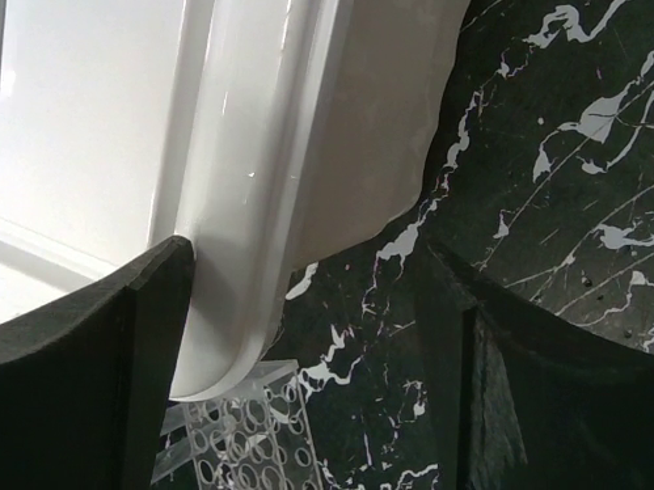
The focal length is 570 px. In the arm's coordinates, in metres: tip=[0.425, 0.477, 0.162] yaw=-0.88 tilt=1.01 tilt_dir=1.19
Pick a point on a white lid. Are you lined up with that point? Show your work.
White lid: at (7, 152)
Going straight down, the gripper lands at: (300, 248)
Error right in the image ~ -0.091 m
Error up in the image ~ 0.026 m
Image right, in the arm's axes = (cos(yaw), sin(yaw)) = (cos(-0.88), sin(-0.88)) = (0.637, -0.771)
Image up, in the arm's axes = (-sin(yaw), cos(yaw)) = (0.771, 0.637)
Move = error right * image right + error up * image up = -0.091 * (0.637, -0.771) + 0.026 * (0.771, 0.637) = (-0.038, 0.087) m
New position = tip + move = (0.425, 0.477) + (-0.038, 0.087) = (0.387, 0.564) m
Length of the move = sqrt((-0.038)**2 + 0.087**2) = 0.095 m
Lined up (within 0.02 m)? 0.095 >= 0.02, so no
